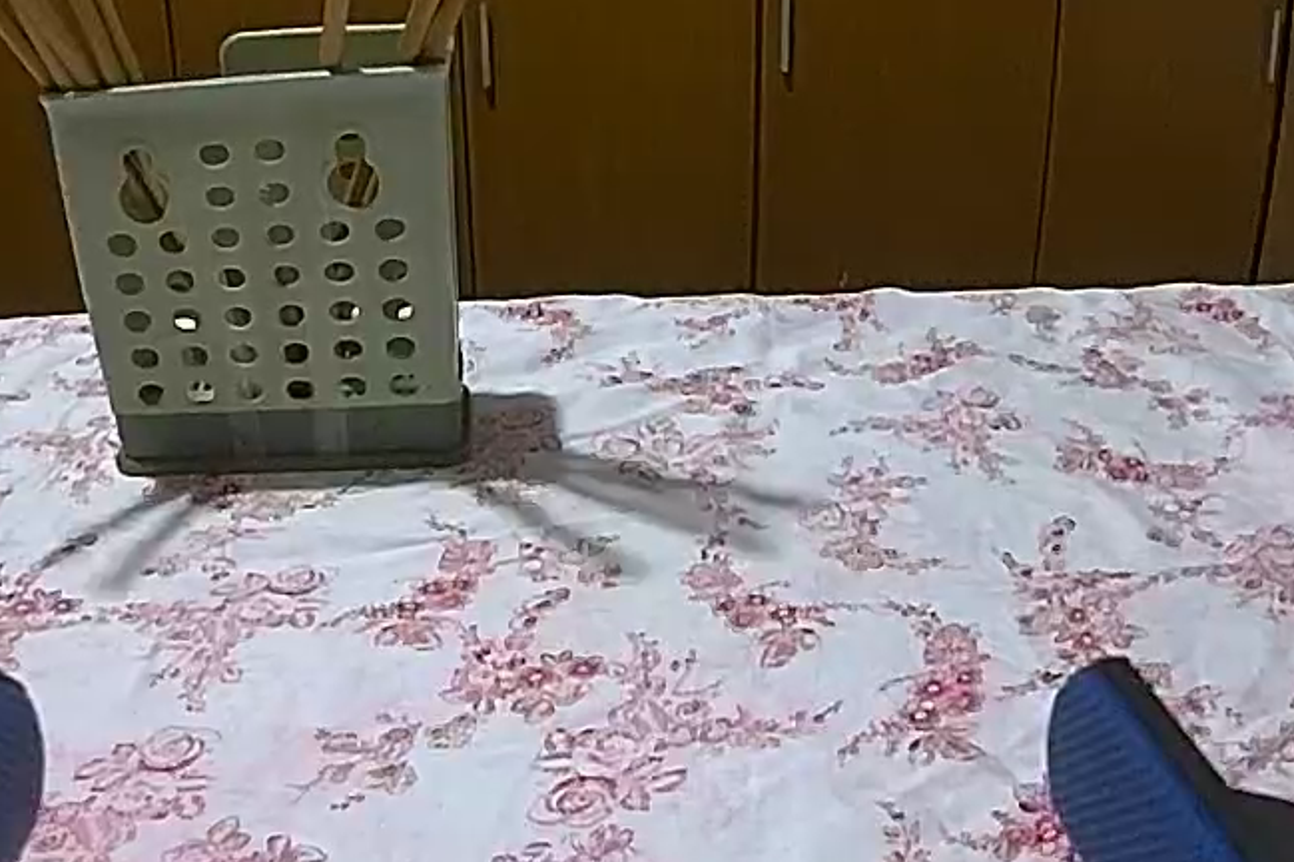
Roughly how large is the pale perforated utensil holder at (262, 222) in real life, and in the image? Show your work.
True size ≈ 15.4 cm
Edges: (245, 35), (265, 468)
Size in the image = sqrt((265 - 245)^2 + (468 - 35)^2) = 433 px
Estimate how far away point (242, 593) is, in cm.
35.8
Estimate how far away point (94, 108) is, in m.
0.361
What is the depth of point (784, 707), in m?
0.308
